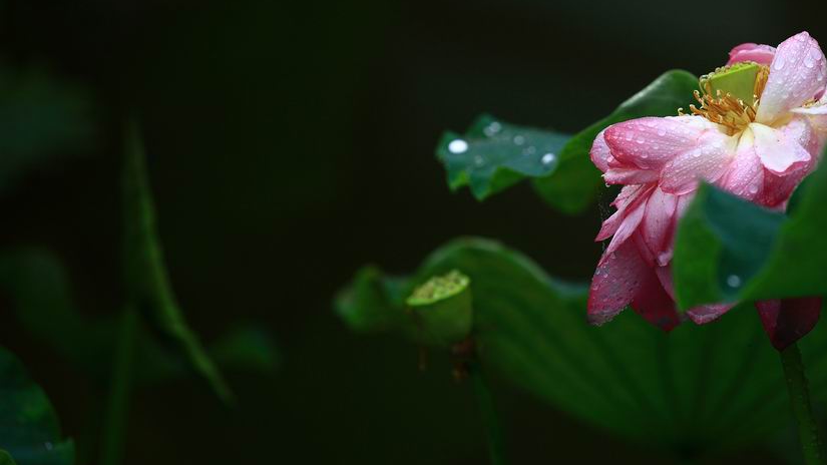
the green seed pod located at column 442, row 310 grip opening = 1.7 in
the pink lotus flower located at column 718, row 158 or the green seed pod located at column 442, row 310 in front = The pink lotus flower
object width the pink lotus flower located at column 718, row 158 = 6.5 in
sensor-to-leaf with ruffled edge located at column 550, row 150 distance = 33.4 in
